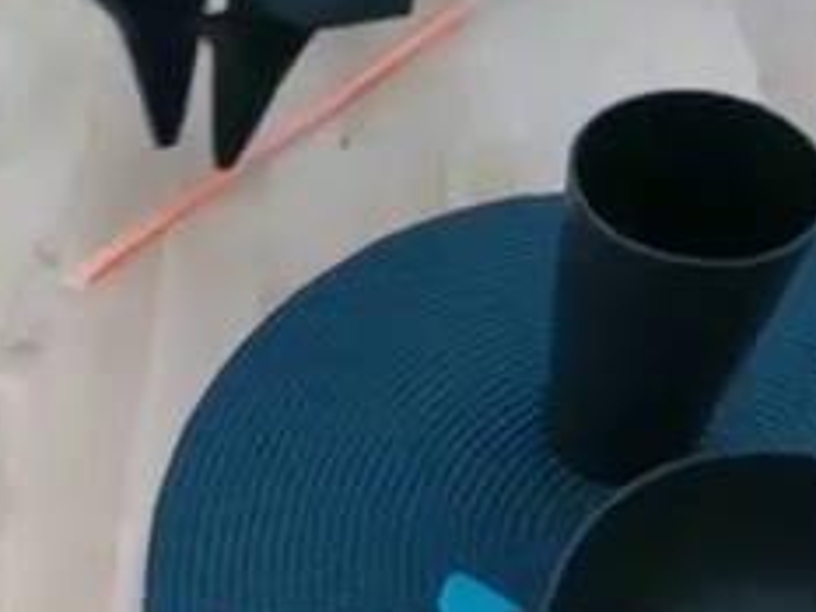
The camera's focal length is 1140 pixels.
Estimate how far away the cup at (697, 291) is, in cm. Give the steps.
Real span ≈ 6.4 cm
Endpoints: (559, 275), (774, 300)
Span in pixels = √((774 - 559)² + (300 - 275)²) = 216 px
Depth = focal length × real span / span in pixels = 1140 × 6.4 / 216 = 33.8 cm
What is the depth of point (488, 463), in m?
0.44
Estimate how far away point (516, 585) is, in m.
0.41
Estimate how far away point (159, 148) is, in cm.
56.0
